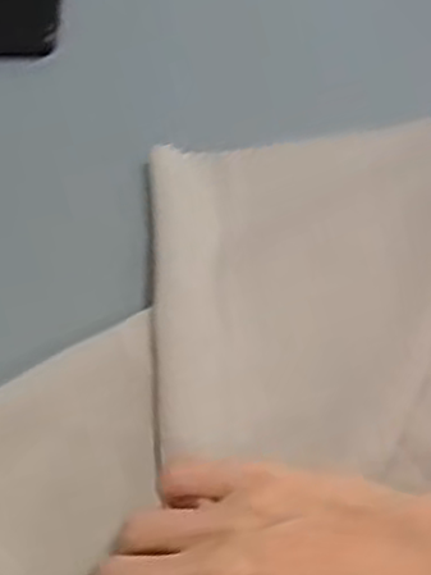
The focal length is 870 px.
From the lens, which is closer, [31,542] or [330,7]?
[31,542]

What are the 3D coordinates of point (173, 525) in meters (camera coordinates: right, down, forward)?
(-0.016, 0.090, 0.324)

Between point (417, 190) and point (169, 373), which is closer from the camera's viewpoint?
point (169, 373)

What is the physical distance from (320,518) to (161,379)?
0.12 meters

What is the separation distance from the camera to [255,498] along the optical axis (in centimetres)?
31.4

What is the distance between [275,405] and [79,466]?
0.300 ft

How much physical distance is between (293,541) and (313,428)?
95 mm

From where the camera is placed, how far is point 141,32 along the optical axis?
1.796ft

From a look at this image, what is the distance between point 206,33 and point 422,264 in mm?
221

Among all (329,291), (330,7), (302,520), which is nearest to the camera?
(302,520)

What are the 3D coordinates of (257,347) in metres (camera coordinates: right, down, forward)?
(0.019, 0.028, 0.400)

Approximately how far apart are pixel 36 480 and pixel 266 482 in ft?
0.39

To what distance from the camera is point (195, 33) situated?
55.1 centimetres

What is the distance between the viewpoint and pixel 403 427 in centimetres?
38.9

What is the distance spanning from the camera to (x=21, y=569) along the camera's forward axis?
371 millimetres

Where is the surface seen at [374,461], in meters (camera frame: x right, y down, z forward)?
(0.071, 0.077, 0.382)

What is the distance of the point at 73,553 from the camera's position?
37.5 centimetres

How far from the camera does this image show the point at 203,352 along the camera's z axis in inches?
15.67

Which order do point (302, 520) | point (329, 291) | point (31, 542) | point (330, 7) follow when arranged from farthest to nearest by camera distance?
point (330, 7) > point (329, 291) > point (31, 542) > point (302, 520)

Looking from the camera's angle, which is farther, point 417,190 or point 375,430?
point 417,190

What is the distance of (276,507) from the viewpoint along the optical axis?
1.009 ft

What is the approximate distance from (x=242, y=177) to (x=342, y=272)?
7.3cm

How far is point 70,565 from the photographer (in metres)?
0.37
